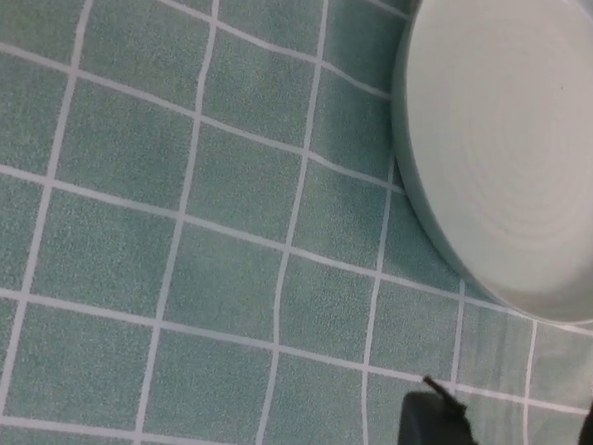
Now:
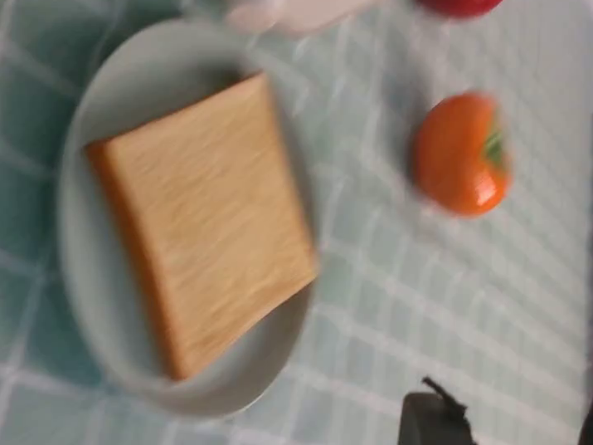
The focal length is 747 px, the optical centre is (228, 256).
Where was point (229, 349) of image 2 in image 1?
[583, 251]
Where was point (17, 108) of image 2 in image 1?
[351, 33]
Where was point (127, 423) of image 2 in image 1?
[487, 324]
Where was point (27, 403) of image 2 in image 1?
[397, 302]
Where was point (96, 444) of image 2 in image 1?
[460, 343]
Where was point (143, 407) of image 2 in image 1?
[501, 308]
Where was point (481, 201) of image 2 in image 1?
out of view
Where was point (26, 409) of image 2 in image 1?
[393, 308]
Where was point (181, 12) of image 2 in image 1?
out of view
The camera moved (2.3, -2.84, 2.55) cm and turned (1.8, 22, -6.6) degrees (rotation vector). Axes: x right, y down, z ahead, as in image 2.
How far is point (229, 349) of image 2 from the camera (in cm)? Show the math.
Same point in image 1: (583, 251)
Lens distortion: small
With the camera's turn undone = (583, 251) rotated by (-1.8, -22, 6.6) degrees = (270, 295)
Parallax in y = 295 - 349 = -54 px
Pixels from centre = 295 - 256 = 39 px
Depth = (focal length * move down - pixels from centre * move ahead) / parallax = (747 * (-2.84) - 39 * 2.55) / (-54) = (-2121.48 - 99.45) / (-54) = -2220.93 / (-54) = 41.1 cm
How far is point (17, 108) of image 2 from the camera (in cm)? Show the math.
Same point in image 1: (351, 33)
Lens distortion: small
With the camera's turn undone = (351, 33) rotated by (-1.8, -22, 6.6) degrees = (85, 56)
Parallax in x = 85 - 17 = 68 px
Pixels from centre = 85 - 228 = -143 px
Depth = (focal length * move right - pixels from centre * move ahead) / parallax = (747 * 2.3 - (-143) * 2.55) / 68 = (1718.1 - (-364.65)) / 68 = 2082.75 / 68 = 30.6 cm
